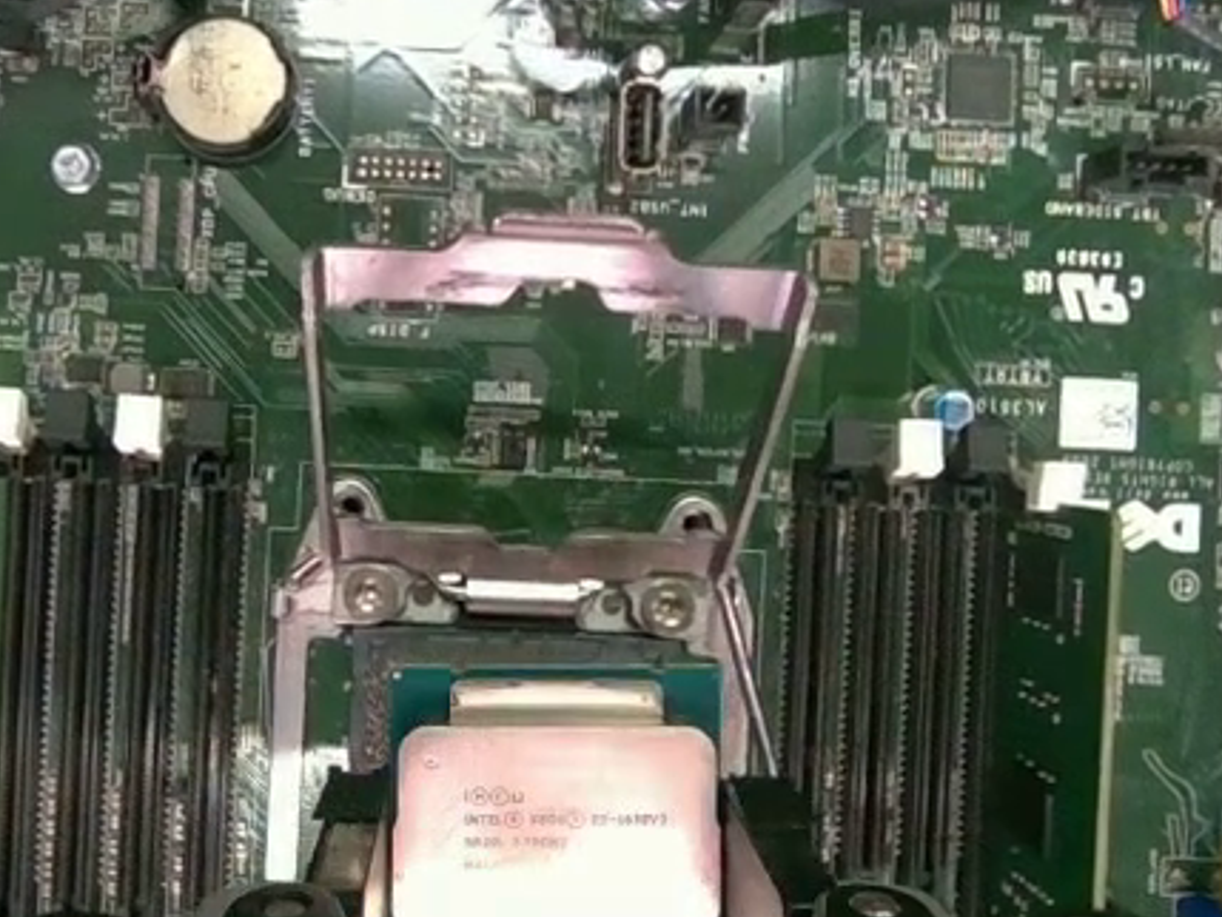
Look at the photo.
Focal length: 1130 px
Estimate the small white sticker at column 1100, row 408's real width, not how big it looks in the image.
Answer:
~13 mm
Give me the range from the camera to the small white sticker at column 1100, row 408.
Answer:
~186 mm
